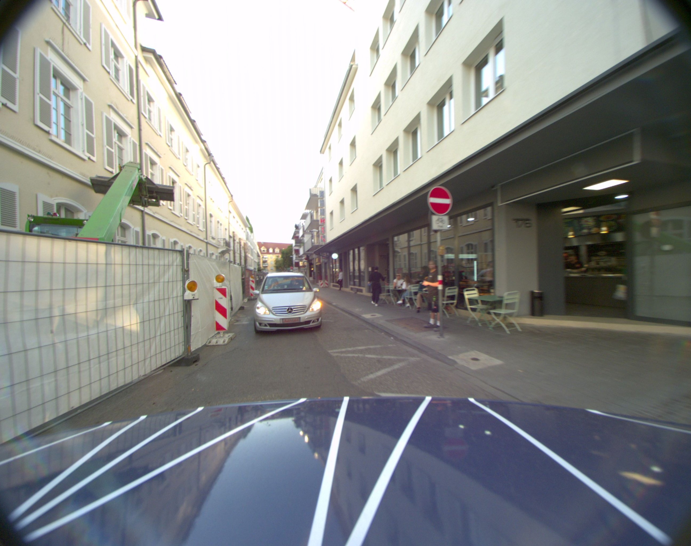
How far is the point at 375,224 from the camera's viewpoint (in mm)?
9696

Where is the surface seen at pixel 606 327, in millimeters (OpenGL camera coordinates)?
(5638, -1129, -5275)

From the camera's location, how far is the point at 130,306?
3239 millimetres

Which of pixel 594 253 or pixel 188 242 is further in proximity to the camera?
pixel 188 242

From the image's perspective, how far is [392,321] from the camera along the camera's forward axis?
7.72m

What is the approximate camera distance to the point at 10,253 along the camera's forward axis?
2.04m

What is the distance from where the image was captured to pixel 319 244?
31.3 metres

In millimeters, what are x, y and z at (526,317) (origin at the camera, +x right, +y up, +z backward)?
(4365, -1016, -5910)

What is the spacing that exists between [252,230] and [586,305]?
7498 centimetres

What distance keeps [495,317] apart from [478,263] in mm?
7982

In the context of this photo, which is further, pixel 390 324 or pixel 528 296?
pixel 390 324

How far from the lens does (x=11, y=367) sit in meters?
2.10

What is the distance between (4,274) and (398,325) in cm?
680

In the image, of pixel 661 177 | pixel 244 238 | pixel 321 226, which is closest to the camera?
pixel 661 177

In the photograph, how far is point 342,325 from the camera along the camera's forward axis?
7.79 meters

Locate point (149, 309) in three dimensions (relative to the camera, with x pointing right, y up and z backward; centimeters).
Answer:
(-288, -49, -354)

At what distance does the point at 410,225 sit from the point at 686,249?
6.62 m

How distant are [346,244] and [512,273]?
467 inches

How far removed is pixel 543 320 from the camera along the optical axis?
5734 millimetres

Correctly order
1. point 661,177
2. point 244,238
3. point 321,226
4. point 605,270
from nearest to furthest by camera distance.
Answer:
1. point 661,177
2. point 605,270
3. point 321,226
4. point 244,238

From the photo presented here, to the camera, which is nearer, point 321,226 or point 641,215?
point 641,215

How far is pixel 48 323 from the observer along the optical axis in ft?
7.78

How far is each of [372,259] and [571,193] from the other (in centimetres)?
1037
